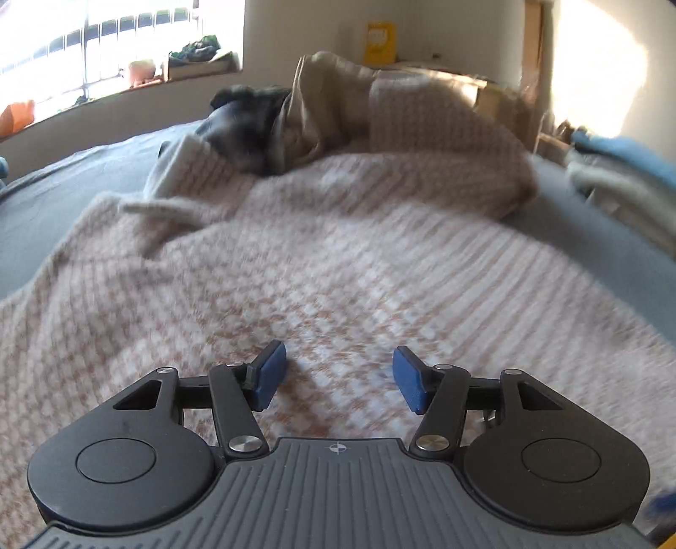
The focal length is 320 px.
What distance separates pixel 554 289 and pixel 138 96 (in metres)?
1.583

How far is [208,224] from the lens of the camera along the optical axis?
23.7 cm

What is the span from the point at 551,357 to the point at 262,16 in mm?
1786

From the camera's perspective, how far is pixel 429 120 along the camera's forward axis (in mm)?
301

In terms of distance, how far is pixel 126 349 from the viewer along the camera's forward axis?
145mm

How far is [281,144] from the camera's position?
1.059ft

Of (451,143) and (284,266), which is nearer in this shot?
(284,266)

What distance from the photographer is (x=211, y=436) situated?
0.116 metres

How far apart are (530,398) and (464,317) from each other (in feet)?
0.363

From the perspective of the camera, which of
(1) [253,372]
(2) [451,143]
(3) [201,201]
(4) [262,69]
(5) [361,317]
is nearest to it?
(1) [253,372]

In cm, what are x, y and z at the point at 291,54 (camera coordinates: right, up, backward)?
(-25.6, 118.8, -136.2)

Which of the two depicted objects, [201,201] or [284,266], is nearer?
[284,266]

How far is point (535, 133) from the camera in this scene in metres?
1.281

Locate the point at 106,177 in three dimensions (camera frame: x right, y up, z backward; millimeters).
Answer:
(-383, 165, -397)

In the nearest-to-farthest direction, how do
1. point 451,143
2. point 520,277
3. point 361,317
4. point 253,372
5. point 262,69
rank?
point 253,372
point 361,317
point 520,277
point 451,143
point 262,69

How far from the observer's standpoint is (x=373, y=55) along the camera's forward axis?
58.58 inches

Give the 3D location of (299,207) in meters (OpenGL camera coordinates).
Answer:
(-0.036, 0.062, -0.275)

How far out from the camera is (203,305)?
172 mm

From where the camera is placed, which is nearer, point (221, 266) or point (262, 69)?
point (221, 266)

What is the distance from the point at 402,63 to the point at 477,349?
1850 mm

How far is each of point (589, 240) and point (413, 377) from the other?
368 mm

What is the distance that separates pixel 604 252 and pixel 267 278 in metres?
0.387

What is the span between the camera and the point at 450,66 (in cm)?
154.3
